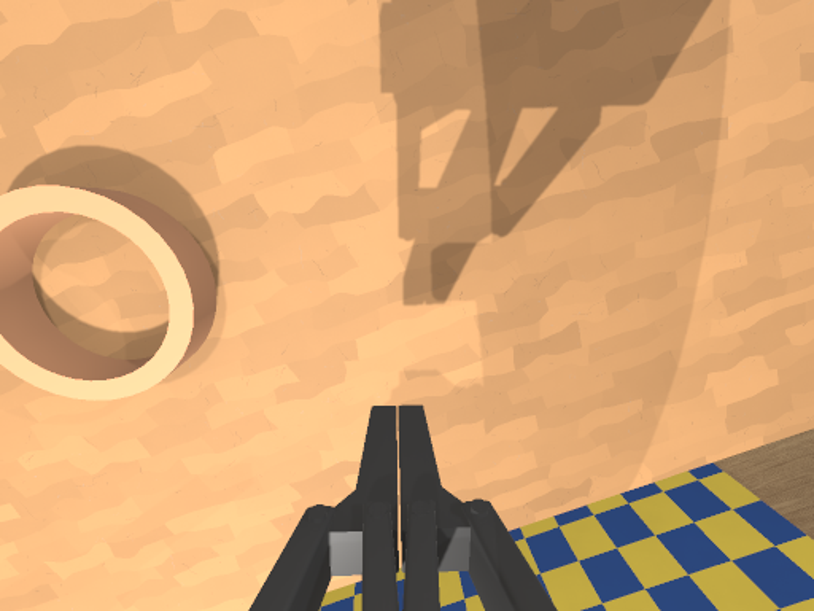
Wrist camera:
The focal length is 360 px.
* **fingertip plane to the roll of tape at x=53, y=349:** 4 cm.
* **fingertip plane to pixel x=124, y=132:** 6 cm.
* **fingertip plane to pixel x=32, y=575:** 5 cm.
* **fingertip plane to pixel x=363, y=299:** 6 cm.
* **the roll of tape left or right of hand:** Left.
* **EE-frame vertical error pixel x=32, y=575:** 14 cm down.
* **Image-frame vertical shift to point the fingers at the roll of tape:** Up.
